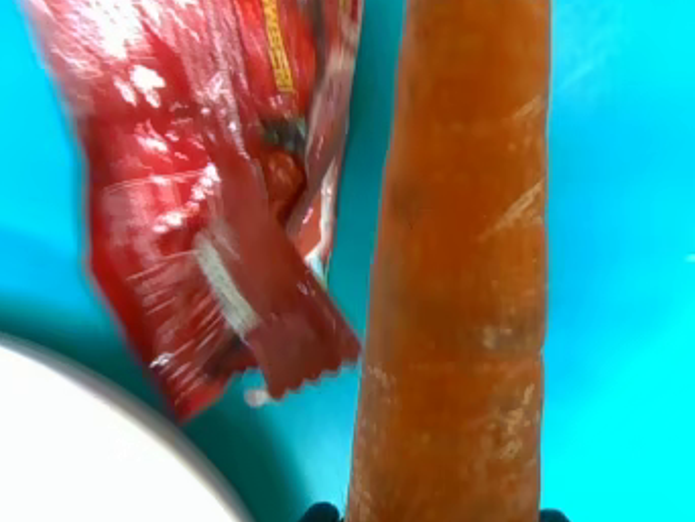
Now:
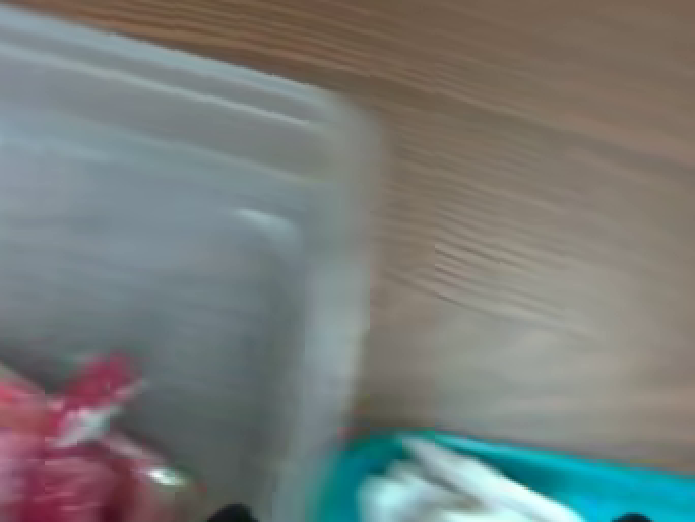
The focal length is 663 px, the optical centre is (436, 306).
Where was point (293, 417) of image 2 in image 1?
out of view
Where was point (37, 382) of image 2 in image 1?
out of view
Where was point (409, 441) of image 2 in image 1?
out of view
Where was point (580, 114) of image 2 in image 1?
out of view
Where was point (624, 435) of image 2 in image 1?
out of view
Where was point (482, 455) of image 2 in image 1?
out of view
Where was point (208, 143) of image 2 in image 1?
out of view
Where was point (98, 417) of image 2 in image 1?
out of view
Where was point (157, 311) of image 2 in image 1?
out of view
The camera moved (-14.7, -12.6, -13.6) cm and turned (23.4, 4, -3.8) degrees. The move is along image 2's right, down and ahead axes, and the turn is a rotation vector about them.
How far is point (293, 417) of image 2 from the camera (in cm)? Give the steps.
Same point in image 1: out of view, so can't triangulate
Estimated depth ≈ 27.2 cm
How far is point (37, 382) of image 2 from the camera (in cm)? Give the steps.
Same point in image 1: out of view, so can't triangulate
Estimated depth ≈ 26.7 cm
